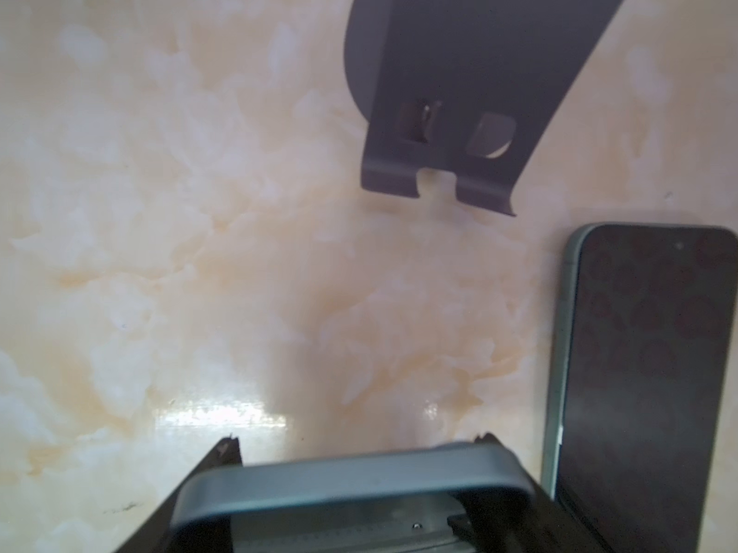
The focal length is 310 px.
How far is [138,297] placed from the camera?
0.403ft

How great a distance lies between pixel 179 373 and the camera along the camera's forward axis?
12.7cm

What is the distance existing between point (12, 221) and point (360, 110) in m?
0.145

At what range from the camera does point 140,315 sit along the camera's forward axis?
12.4 cm

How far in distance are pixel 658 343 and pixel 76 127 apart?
24.9 centimetres

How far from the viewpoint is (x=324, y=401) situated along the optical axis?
13.3 centimetres

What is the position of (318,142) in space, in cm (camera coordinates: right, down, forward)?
(-2.1, -5.1, 12.6)

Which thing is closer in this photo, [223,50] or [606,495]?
[223,50]

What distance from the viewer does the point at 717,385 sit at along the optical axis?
0.140 m

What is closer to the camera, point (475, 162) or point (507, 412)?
point (475, 162)

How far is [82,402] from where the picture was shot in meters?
0.124

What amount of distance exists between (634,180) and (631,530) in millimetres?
144

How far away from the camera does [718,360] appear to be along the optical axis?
0.139 metres

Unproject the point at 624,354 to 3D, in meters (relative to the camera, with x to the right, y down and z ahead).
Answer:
(0.105, 0.030, 0.134)

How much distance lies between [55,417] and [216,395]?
67mm

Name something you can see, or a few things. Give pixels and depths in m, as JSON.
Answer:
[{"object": "dark phone", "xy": [645, 387], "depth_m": 0.137}, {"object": "grey phone stand", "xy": [454, 119], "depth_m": 0.103}]

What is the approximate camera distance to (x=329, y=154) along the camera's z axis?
0.127m

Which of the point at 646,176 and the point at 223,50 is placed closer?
the point at 223,50
